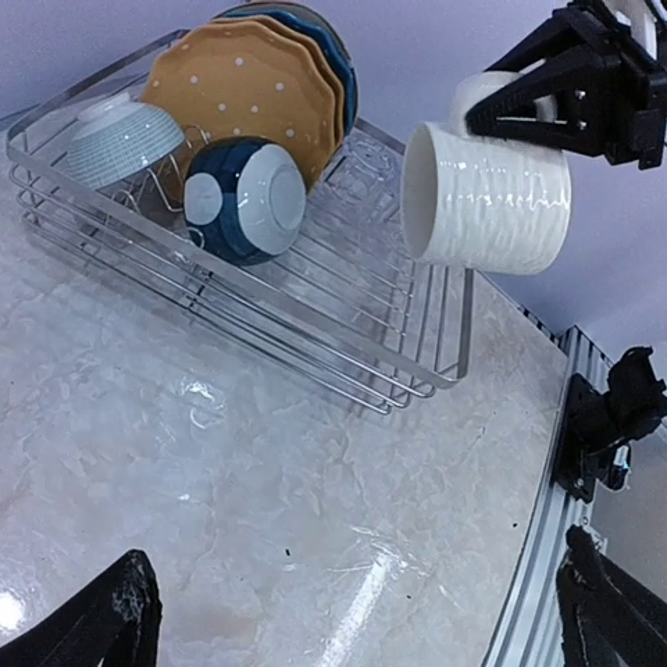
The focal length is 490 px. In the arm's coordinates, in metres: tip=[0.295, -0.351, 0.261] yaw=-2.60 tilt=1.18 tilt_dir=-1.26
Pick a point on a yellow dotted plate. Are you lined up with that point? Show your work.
Yellow dotted plate: at (232, 79)
Going straight down, the gripper lands at: (174, 625)
Error right in the image ≈ -0.061 m, ignoring height (the point only appears right of the landing spot because of the viewpoint)
Error up in the image ≈ 0.413 m
Image right, in the arm's axes = (cos(yaw), sin(yaw)) = (cos(-2.60), sin(-2.60)) = (-0.857, -0.516)
Image up, in the arm's axes = (-sin(yaw), cos(yaw)) = (0.516, -0.857)
Move = error right × image right + error up × image up = -0.061 × (-0.857, -0.516) + 0.413 × (0.516, -0.857) = (0.265, -0.322) m
Target = tip + move = (0.295, -0.351) + (0.265, -0.322) = (0.560, -0.673) m
Distance to move = √(0.265² + (-0.322)²) = 0.417 m
Lined up (within 0.02 m)? 0.417 ≥ 0.02, so no
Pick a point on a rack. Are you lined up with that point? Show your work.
Rack: at (402, 334)
Going straight down, the gripper lands at: (174, 625)
Error right in the image ≈ 0.189 m
Error up in the image ≈ 0.299 m
Image right, in the arm's axes = (cos(yaw), sin(yaw)) = (cos(-2.60), sin(-2.60)) = (-0.857, -0.516)
Image up, in the arm's axes = (-sin(yaw), cos(yaw)) = (0.516, -0.857)
Move = error right × image right + error up × image up = 0.189 × (-0.857, -0.516) + 0.299 × (0.516, -0.857) = (-0.008, -0.354) m
Target = tip + move = (0.295, -0.351) + (-0.008, -0.354) = (0.287, -0.705) m
Distance to move = √((-0.008)² + (-0.354)²) = 0.354 m
Lined up (within 0.02 m)? 0.354 ≥ 0.02, so no
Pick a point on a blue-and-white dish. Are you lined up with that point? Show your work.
Blue-and-white dish: at (245, 188)
Going straight down, the gripper lands at: (174, 625)
Error right in the image ≈ -0.019 m, ignoring height (the point only appears right of the landing spot because of the viewpoint)
Error up in the image ≈ 0.285 m
Image right, in the arm's axes = (cos(yaw), sin(yaw)) = (cos(-2.60), sin(-2.60)) = (-0.857, -0.516)
Image up, in the arm's axes = (-sin(yaw), cos(yaw)) = (0.516, -0.857)
Move = error right × image right + error up × image up = -0.019 × (-0.857, -0.516) + 0.285 × (0.516, -0.857) = (0.163, -0.234) m
Target = tip + move = (0.295, -0.351) + (0.163, -0.234) = (0.458, -0.585) m
Distance to move = √(0.163² + (-0.234)²) = 0.285 m
Lined up (within 0.02 m)? 0.285 ≥ 0.02, so no
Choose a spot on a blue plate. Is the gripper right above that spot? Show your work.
Blue plate: at (313, 31)
Going straight down, the gripper lands at: (174, 625)
Error right in the image ≈ -0.011 m, ignoring height (the point only appears right of the landing spot because of the viewpoint)
Error up in the image ≈ 0.442 m
Image right, in the arm's axes = (cos(yaw), sin(yaw)) = (cos(-2.60), sin(-2.60)) = (-0.857, -0.516)
Image up, in the arm's axes = (-sin(yaw), cos(yaw)) = (0.516, -0.857)
Move = error right × image right + error up × image up = -0.011 × (-0.857, -0.516) + 0.442 × (0.516, -0.857) = (0.237, -0.373) m
Target = tip + move = (0.295, -0.351) + (0.237, -0.373) = (0.532, -0.724) m
Distance to move = √(0.237² + (-0.373)²) = 0.442 m
Lined up (within 0.02 m)? 0.442 ≥ 0.02, so no
